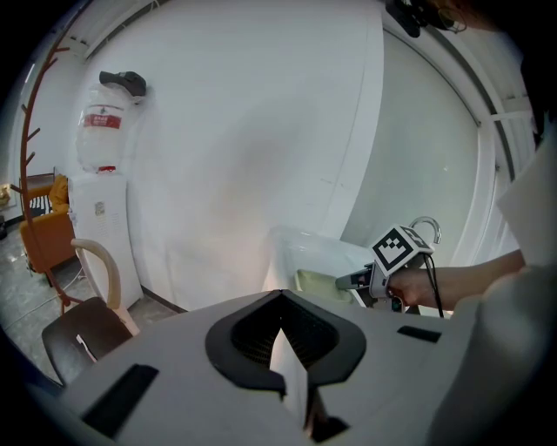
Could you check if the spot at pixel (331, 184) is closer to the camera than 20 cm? no
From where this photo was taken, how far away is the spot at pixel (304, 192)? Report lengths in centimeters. Measured from the camera, the spot at pixel (304, 192) is 44.4 cm away.
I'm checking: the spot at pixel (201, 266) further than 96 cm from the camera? no
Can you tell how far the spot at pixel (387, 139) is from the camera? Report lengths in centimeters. The spot at pixel (387, 139) lies at roughly 49.7 cm from the camera.
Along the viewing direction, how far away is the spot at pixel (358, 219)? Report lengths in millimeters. The spot at pixel (358, 219) sits 615 mm from the camera.
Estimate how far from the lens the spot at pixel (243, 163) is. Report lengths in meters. The distance between the lens and the spot at pixel (243, 163) is 0.425 m.
